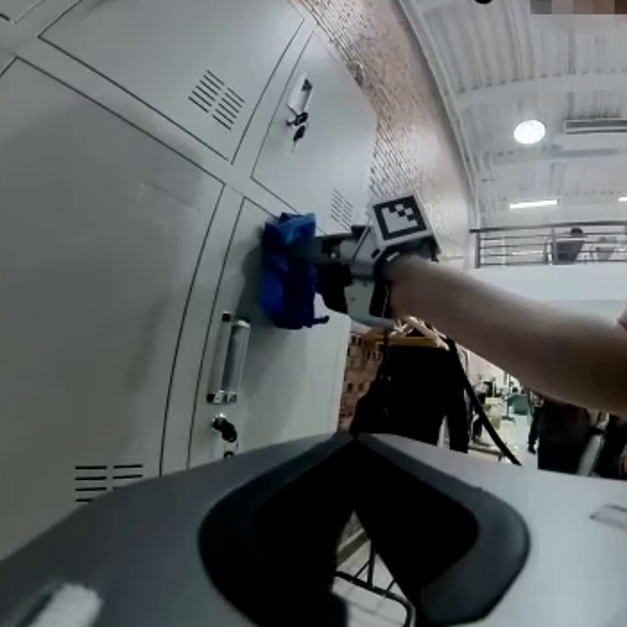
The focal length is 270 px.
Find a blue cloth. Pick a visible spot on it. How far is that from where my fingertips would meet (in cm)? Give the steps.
Where the fingertips would meet: at (371, 429), depth: about 11.0 cm
Blue cloth: at (287, 287), depth: about 34.9 cm
Ahead = object depth - fingertip depth = 34.9 - 11.0 = 23.9 cm
Right of the fingertips: about -9.4 cm
Down from the fingertips: about -7.7 cm
Total distance = sqrt(ahead^2 + right^2 + down^2) = sqrt(23.9^2 + (-9.4)^2 + (-7.7)^2) = 26.8 cm
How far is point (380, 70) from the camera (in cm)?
175.1
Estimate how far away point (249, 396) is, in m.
0.32
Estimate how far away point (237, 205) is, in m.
0.31
